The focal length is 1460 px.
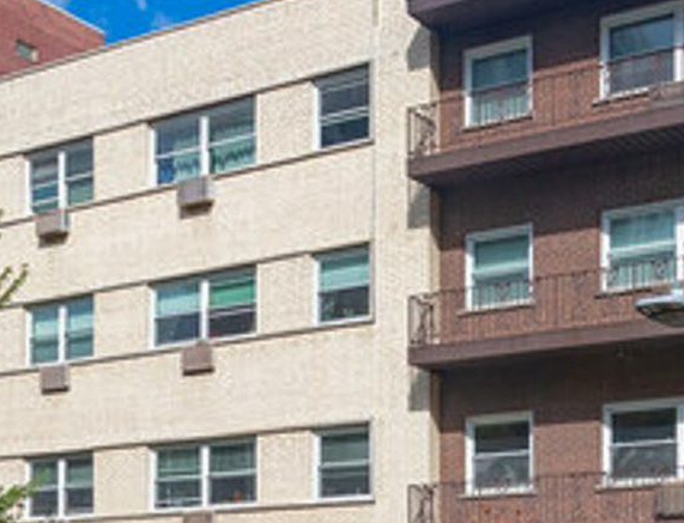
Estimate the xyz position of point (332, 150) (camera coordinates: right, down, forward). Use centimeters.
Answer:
(-16, -210, 2794)

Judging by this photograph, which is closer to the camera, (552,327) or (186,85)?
(552,327)

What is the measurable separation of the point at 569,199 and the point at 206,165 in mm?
8502

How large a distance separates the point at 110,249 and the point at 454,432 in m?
9.50

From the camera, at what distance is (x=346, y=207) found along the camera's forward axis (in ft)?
90.5

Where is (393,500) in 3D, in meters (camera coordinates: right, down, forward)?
(0.92, 4.28, 25.89)

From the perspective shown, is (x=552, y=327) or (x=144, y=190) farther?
(x=144, y=190)

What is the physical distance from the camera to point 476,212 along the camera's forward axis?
26203 mm

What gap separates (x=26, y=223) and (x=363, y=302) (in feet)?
31.8

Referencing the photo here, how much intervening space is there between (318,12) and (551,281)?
7.90 m

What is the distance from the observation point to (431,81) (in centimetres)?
2685

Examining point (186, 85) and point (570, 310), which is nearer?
point (570, 310)

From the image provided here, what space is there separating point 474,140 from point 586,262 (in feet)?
10.2

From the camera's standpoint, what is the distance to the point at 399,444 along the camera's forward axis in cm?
2599

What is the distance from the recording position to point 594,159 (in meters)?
24.6

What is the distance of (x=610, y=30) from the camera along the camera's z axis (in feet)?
82.1

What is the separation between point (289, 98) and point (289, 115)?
0.34 m

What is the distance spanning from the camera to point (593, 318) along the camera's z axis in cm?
2380

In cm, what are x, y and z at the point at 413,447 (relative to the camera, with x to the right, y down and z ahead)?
(128, 330, 2578)

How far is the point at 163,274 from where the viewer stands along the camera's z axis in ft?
99.4

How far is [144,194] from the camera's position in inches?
1221
